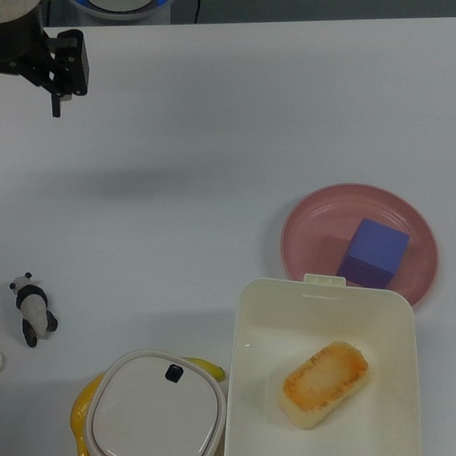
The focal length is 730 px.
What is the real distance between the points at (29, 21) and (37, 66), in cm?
8.7
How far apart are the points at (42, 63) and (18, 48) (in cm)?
7.0
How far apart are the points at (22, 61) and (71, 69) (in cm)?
4.2
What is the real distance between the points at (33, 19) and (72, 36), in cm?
5.2
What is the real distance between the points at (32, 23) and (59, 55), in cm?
5.5
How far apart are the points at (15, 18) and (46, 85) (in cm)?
10.8
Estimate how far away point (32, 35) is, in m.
0.59
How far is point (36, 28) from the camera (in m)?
0.59
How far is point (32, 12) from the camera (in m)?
0.57
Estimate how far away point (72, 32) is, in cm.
62.2
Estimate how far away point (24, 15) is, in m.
0.56
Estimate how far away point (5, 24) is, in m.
0.55
